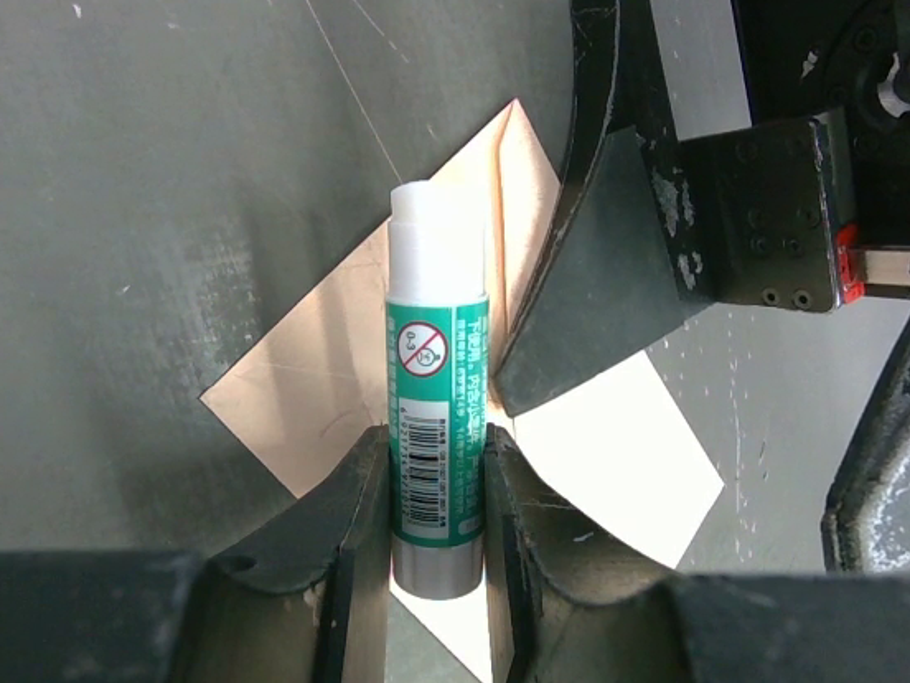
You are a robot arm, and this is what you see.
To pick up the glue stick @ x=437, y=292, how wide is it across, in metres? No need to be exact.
0.02
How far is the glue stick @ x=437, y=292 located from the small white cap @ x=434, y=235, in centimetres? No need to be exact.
1
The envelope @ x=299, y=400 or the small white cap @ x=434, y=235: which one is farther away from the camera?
envelope
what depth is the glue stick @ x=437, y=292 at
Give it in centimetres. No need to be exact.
11
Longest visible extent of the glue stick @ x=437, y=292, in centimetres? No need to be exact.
8
